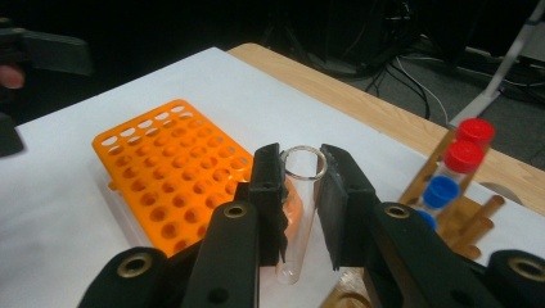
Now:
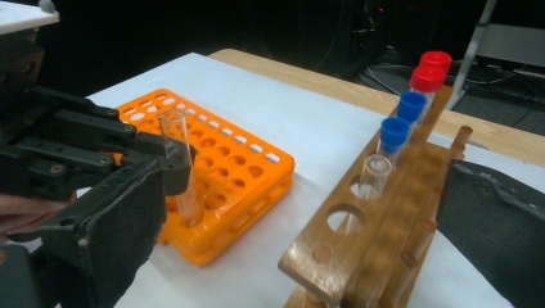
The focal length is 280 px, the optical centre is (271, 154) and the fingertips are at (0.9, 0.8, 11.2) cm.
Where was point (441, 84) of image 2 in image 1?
[477, 166]
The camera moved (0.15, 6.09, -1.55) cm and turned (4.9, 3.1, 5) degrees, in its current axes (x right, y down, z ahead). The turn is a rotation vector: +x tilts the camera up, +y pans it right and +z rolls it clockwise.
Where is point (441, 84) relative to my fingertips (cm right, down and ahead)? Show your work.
Match in image 1: (477, 166)
Lens distortion: small
Without the rotation = (477, 166) rotated by (-4.9, -3.1, -5) degrees = (457, 172)
Shift in y = 172 - 84 = 88 px
Pixels from centre = 172 - 154 = 18 px
Depth = (focal length × move down - pixels from centre × move ahead) / shift = (280 × 6.09 - 18 × (-1.55)) / 88 = (1705.2 - (-27.9)) / 88 = 1733.1 / 88 = 19.7 cm
Right of the camera ≈ 12.1 cm
Down from the camera ≈ -5.0 cm
From the fingertips = (right, down, depth) - fingertips = (12.1, -5.0, 19.7) - (0.9, 0.8, 11.2) = (11.2, -5.8, 8.5) cm
If I closed now, would that point be between the fingertips? no
